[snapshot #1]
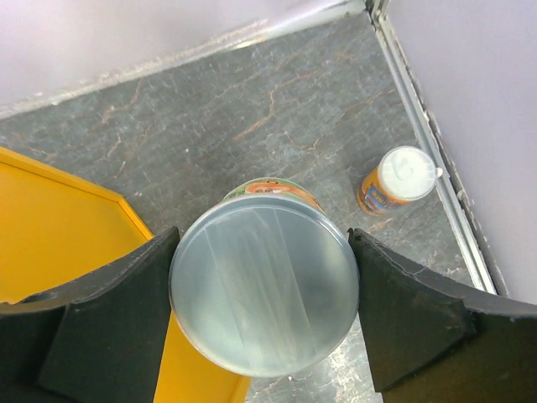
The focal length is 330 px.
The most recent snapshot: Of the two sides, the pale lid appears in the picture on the right.
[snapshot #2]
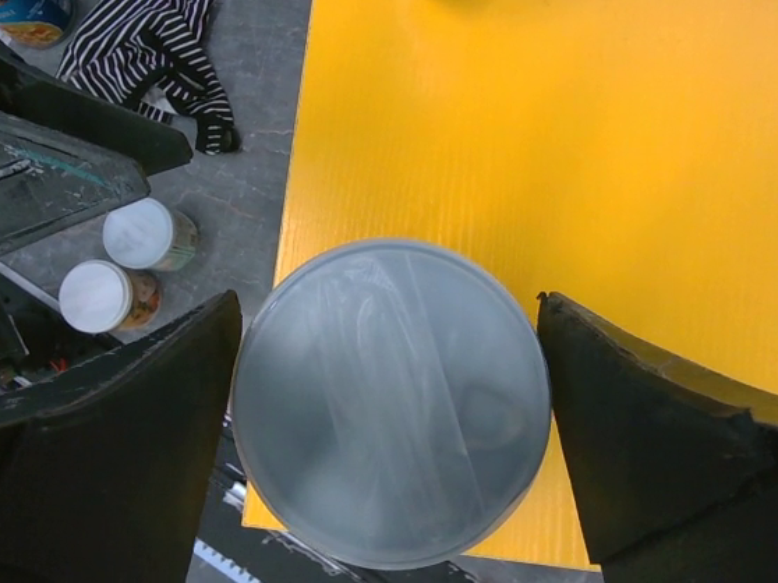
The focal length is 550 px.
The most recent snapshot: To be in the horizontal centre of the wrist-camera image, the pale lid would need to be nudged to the right.
